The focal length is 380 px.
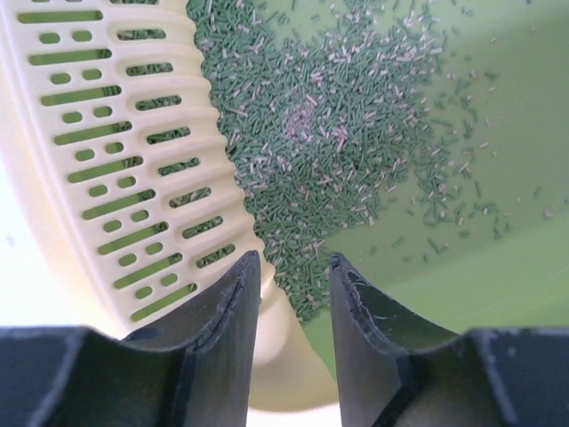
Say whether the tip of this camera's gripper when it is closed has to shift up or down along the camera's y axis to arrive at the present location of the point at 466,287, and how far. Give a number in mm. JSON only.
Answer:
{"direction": "down", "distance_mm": 30}

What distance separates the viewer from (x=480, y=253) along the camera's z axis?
0.245 m

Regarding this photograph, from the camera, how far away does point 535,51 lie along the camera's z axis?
23.4 cm

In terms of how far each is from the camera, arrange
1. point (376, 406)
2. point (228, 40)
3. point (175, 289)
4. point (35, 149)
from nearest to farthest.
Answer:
point (376, 406)
point (35, 149)
point (175, 289)
point (228, 40)

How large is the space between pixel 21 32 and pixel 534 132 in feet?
0.897

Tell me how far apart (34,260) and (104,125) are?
0.371ft

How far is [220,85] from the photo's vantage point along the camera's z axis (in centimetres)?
21.1

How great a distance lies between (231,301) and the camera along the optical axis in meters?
0.095

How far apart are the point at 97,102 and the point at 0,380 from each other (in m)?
0.127

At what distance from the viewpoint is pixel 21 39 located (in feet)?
0.419

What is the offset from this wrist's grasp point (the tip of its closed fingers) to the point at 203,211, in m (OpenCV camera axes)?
(-0.037, -0.019, 0.011)

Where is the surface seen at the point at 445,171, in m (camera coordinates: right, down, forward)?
(0.101, -0.026, 0.235)

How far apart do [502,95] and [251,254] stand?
198 mm

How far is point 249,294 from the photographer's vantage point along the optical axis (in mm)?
113

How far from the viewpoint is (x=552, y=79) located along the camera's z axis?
238mm

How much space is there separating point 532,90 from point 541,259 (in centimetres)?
11.1

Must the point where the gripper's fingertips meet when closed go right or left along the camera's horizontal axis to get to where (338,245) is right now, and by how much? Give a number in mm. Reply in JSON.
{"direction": "right", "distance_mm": 29}

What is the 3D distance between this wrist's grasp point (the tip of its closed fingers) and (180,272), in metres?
0.045

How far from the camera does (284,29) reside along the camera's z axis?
214 mm

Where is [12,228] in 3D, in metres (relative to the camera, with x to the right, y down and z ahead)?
(-0.145, 0.008, 0.207)

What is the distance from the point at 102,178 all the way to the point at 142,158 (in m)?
0.017

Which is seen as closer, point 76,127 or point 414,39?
point 76,127

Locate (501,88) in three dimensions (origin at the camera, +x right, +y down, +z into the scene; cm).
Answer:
(13.6, -7.8, 23.4)

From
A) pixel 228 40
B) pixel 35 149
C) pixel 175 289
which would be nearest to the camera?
pixel 35 149

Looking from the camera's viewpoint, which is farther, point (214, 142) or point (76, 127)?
point (214, 142)

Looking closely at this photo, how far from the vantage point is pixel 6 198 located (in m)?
0.205

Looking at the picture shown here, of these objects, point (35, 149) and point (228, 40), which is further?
point (228, 40)
